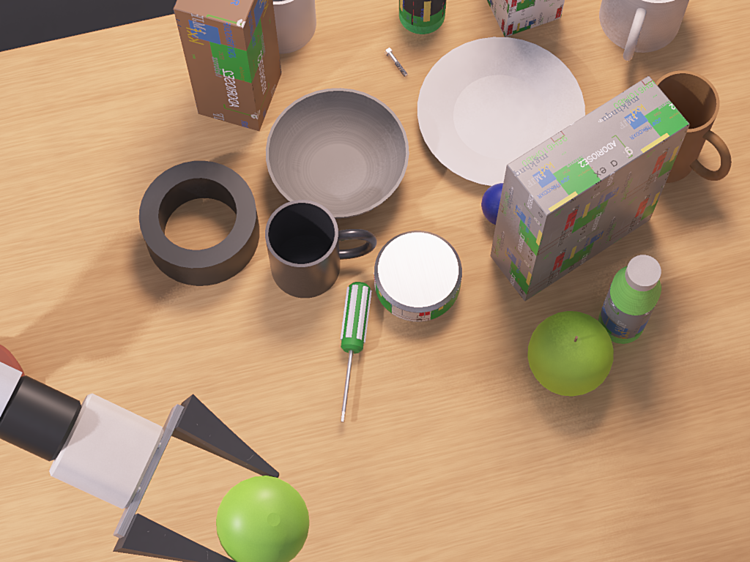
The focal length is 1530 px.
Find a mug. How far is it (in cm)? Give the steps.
Location: (641, 23)
Edge pixels: (603, 30), (677, 30)
Size in the image = 677 - 603 = 74 px
True size: about 7.7 cm
Distance from the camera = focal length * true size / size in the image = 1530 * 7.7 / 74 = 159.2 cm
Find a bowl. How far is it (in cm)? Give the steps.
Location: (338, 151)
Edge pixels: (272, 126), (404, 176)
Size in the image = sqrt((404 - 272)^2 + (176 - 126)^2) = 141 px
True size: about 14.0 cm
Distance from the camera = focal length * true size / size in the image = 1530 * 14.0 / 141 = 151.9 cm
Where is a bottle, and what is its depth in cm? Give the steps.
Location: (631, 299)
Edge pixels: (609, 288), (653, 309)
Size in the image = sqrt((653 - 609)^2 + (309 - 288)^2) = 49 px
True size: about 4.4 cm
Distance from the camera = focal length * true size / size in the image = 1530 * 4.4 / 49 = 137.4 cm
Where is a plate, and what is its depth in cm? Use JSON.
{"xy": [495, 105], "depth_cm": 156.6}
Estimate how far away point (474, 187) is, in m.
1.537
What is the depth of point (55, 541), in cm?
140.9
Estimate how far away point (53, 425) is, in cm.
103.5
